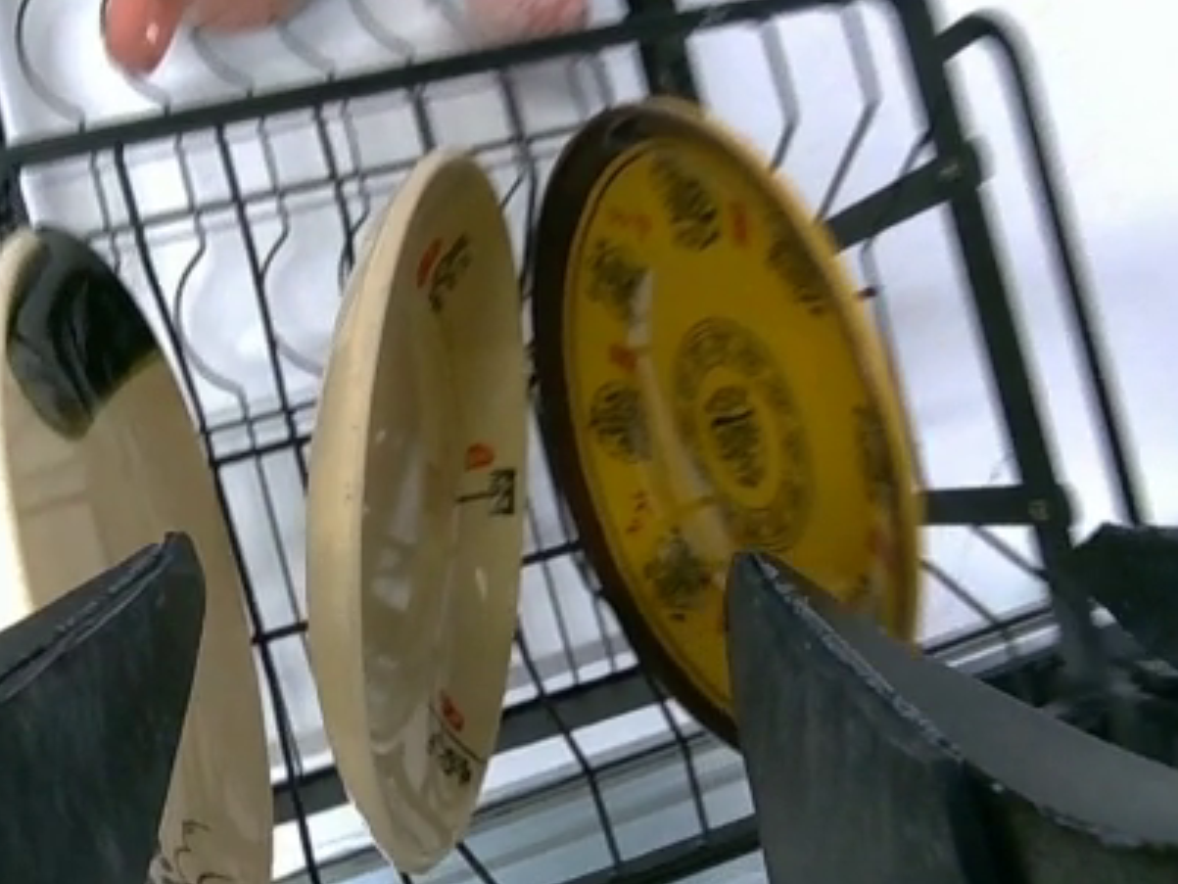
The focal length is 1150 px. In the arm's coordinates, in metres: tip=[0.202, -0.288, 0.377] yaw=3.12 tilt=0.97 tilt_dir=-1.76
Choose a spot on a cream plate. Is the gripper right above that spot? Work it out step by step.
Cream plate: at (415, 468)
Spot straight below the gripper: (364, 545)
Offset right in the picture ≈ 0.016 m
Offset up in the picture ≈ 0.018 m
Picture right, in the arm's axes = (cos(yaw), sin(yaw)) = (cos(3.12), sin(3.12)) = (-1.000, 0.022)
Picture up, in the arm's axes = (-sin(yaw), cos(yaw)) = (-0.022, -1.000)
Move = offset right × picture right + offset up × picture up = 0.016 × (-1.000, 0.022) + 0.018 × (-0.022, -1.000) = (-0.016, -0.018) m
New position = tip + move = (0.202, -0.288) + (-0.016, -0.018) = (0.186, -0.306) m
Distance to move = √((-0.016)² + (-0.018)²) = 0.024 m
Lined up (within 0.02 m)? 0.024 ≥ 0.02, so no
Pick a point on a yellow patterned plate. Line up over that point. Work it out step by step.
Yellow patterned plate: at (718, 395)
Spot straight below the gripper: (364, 545)
Offset right in the picture ≈ 0.080 m
Offset up in the picture ≈ 0.036 m
Picture right, in the arm's axes = (cos(yaw), sin(yaw)) = (cos(3.12), sin(3.12)) = (-1.000, 0.022)
Picture up, in the arm's axes = (-sin(yaw), cos(yaw)) = (-0.022, -1.000)
Move = offset right × picture right + offset up × picture up = 0.080 × (-1.000, 0.022) + 0.036 × (-0.022, -1.000) = (-0.081, -0.034) m
New position = tip + move = (0.202, -0.288) + (-0.081, -0.034) = (0.121, -0.322) m
Distance to move = √((-0.081)² + (-0.034)²) = 0.088 m
Lined up before the move (within 0.02 m)? 0.088 ≥ 0.02, so no
